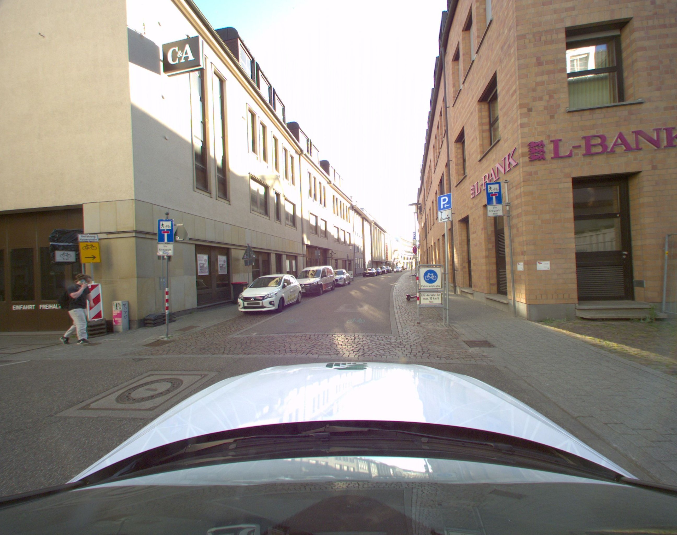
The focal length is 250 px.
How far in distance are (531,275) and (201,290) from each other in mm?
11679

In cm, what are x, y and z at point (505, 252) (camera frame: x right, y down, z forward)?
(486, -40, 759)

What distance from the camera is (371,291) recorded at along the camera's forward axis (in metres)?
15.8

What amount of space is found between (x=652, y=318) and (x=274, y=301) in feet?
34.6

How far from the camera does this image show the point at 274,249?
1718 centimetres

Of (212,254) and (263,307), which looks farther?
(212,254)

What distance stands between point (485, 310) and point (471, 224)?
3820 mm

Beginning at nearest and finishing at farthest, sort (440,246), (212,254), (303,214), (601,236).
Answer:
1. (601,236)
2. (212,254)
3. (440,246)
4. (303,214)

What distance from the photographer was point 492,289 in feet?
29.9

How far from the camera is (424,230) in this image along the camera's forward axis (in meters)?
36.0

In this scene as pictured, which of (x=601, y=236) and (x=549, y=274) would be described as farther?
(x=601, y=236)

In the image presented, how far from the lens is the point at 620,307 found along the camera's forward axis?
245 inches

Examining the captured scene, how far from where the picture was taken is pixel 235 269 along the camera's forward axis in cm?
1278

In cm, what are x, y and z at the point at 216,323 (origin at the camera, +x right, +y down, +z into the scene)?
(-422, 189, 844)

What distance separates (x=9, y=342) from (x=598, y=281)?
1650 centimetres

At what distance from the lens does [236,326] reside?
25.7 ft

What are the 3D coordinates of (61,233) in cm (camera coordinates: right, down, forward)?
(-976, -110, 876)

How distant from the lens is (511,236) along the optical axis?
7186 mm

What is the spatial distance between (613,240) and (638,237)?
66 cm

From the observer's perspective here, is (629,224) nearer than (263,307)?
Yes

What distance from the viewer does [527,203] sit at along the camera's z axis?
6.55m

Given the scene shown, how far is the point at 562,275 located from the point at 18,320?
17.4m

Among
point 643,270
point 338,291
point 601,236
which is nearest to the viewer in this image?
point 643,270
